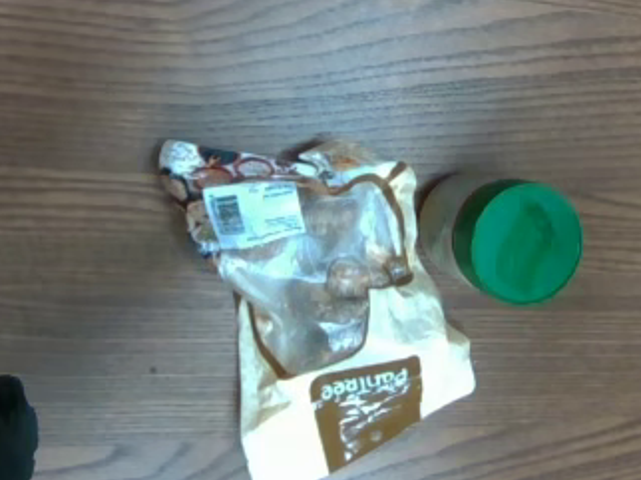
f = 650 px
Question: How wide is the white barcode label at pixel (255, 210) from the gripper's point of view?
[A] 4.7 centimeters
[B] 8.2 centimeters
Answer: A

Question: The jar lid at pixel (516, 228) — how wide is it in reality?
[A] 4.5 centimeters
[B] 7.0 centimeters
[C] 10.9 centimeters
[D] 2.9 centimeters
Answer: B

